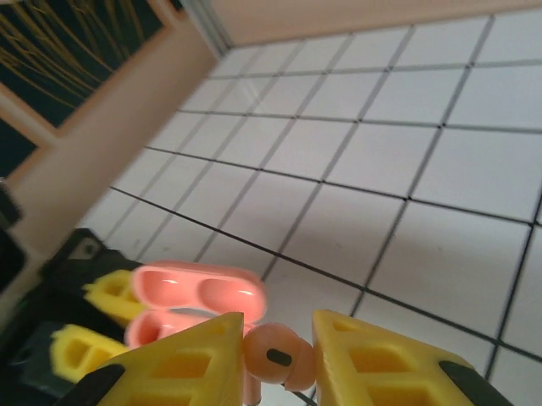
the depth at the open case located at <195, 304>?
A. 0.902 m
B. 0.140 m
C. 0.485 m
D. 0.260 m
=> B.
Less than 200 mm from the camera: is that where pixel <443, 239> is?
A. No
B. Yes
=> A.
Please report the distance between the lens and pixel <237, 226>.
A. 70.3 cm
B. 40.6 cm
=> B.
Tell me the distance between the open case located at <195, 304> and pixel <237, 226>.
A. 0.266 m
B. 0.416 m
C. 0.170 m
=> A.
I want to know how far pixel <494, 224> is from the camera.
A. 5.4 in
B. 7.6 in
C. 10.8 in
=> C.
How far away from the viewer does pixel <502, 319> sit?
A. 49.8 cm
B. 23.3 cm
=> B.
